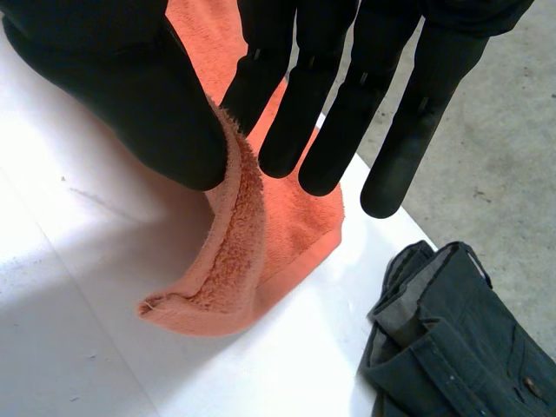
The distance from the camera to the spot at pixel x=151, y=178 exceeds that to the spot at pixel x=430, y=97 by 0.10 m.
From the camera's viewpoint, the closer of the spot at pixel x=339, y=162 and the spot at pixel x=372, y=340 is the spot at pixel x=339, y=162.
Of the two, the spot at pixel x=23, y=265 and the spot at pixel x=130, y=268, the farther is the spot at pixel x=130, y=268.
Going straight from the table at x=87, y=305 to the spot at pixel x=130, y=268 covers 0.03 m.
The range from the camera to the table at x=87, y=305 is 0.15 m.
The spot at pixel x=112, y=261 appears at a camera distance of 0.17 m.
